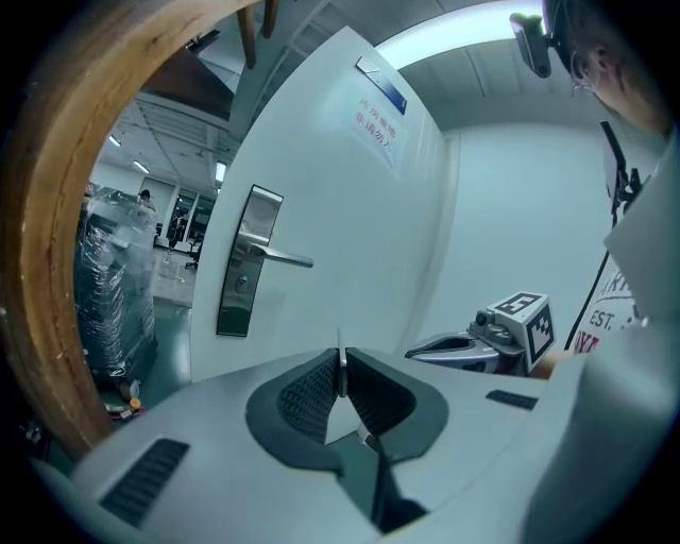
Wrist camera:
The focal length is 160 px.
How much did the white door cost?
I can't tell the door's price from a photo.
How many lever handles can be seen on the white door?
Just one.
Camera-to-small keyhole at <241, 284> range?
Approx. 31.2 cm
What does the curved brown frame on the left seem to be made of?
It seems to be made of wood.
